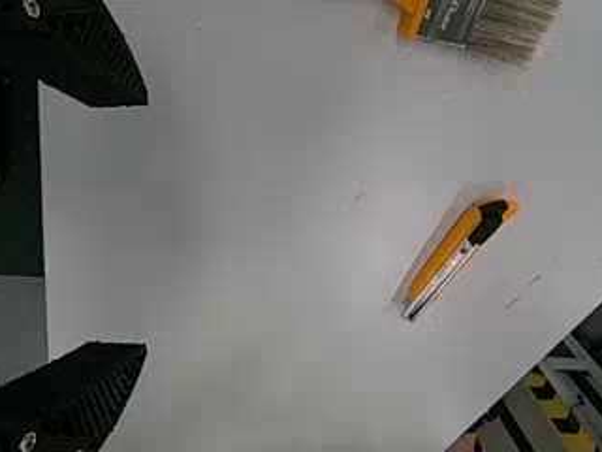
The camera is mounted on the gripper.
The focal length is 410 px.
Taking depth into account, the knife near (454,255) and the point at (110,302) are 0.288 metres apart.
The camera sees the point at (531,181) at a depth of 0.341 metres.
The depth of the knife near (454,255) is 0.351 metres.
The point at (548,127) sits 0.308 metres from the camera.
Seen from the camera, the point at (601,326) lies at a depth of 2.211 metres.
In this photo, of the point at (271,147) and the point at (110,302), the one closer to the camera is the point at (271,147).
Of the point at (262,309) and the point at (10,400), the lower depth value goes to the point at (10,400).
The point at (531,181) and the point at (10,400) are 0.367 metres apart.
